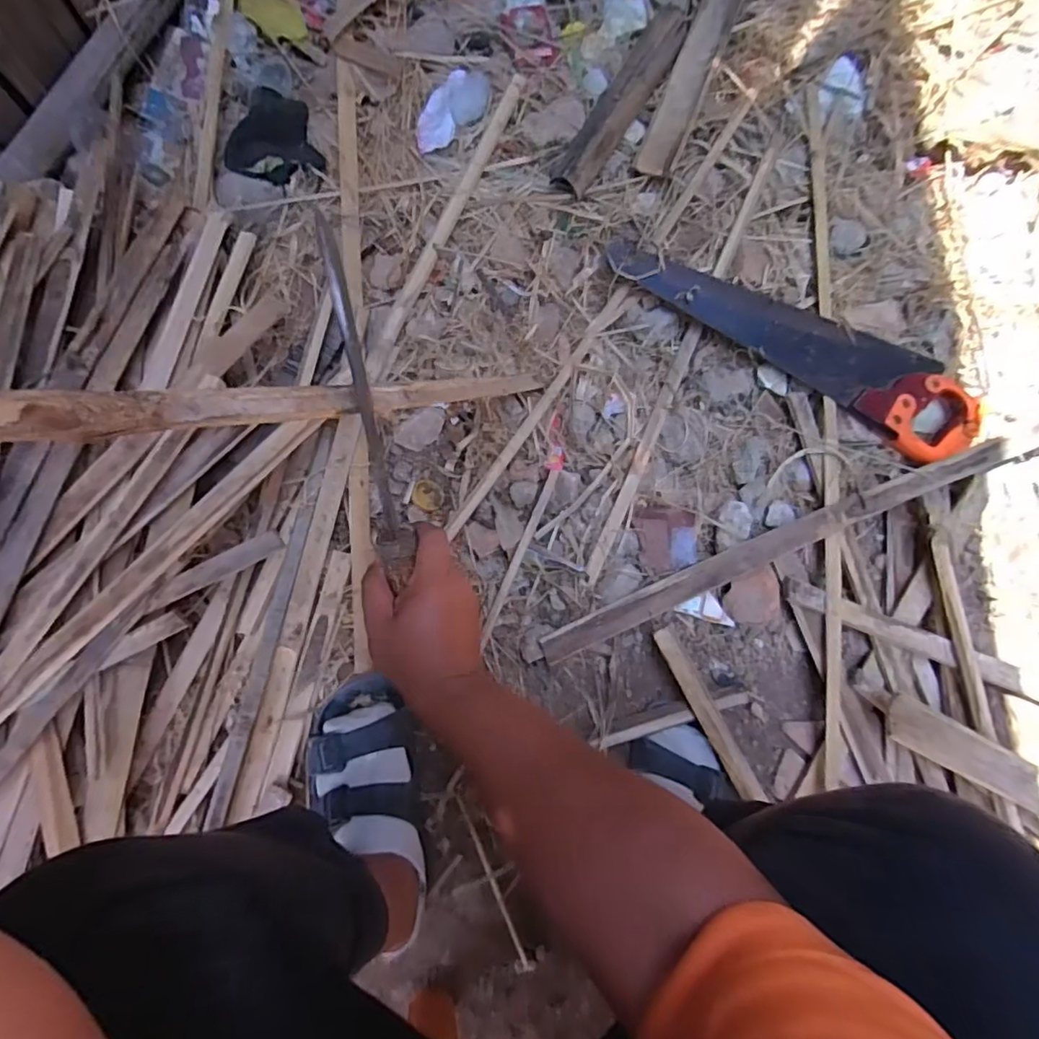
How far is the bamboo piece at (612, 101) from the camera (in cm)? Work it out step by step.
Edges: (687, 0), (560, 189)
True size ≈ 29.9 cm
Size in the image = √((687 - 560)² + (189 - 0)²) = 228 px
Focal length ≈ 580 px
Distance = focal length · true size / size in the image = 580 · 29.9 / 228 = 76.1 cm
